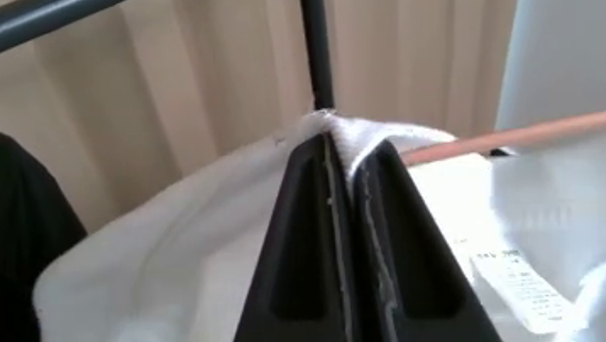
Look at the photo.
### Range to the point at (603, 87)?
1047 mm

### How far off is the point at (5, 212) from whoever took this picture?
466 mm

### How much deeper does the point at (561, 16) sit in the image than the point at (12, 222)?
557 mm

### distance camera the point at (183, 163)
887 mm

